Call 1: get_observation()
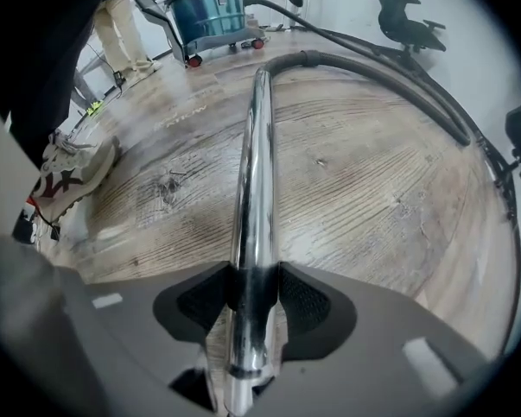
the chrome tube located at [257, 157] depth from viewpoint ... 128 mm
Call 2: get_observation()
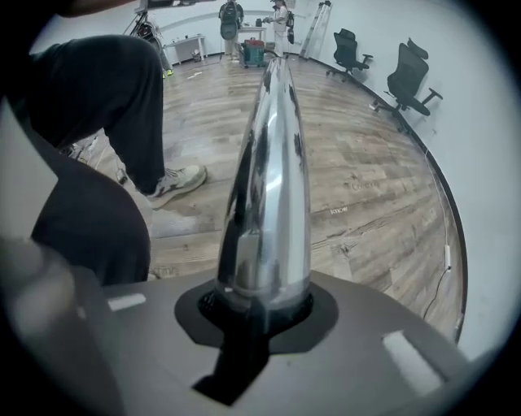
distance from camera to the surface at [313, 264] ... 358 mm
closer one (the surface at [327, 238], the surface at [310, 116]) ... The surface at [327, 238]
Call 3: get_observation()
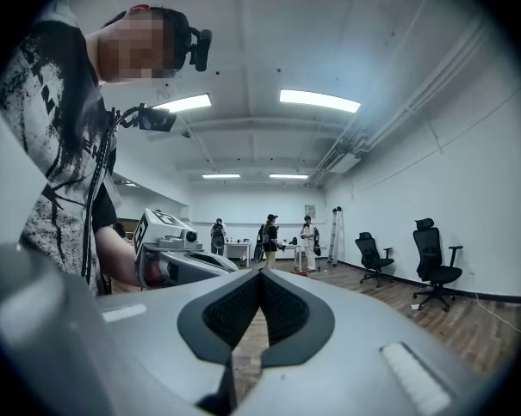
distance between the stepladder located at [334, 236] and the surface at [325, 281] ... 1868 mm
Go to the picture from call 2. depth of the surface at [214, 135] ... 572 mm
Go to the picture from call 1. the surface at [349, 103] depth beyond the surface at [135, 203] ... 32 mm
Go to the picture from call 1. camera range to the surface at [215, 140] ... 151 mm
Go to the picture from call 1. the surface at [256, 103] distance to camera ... 145 mm
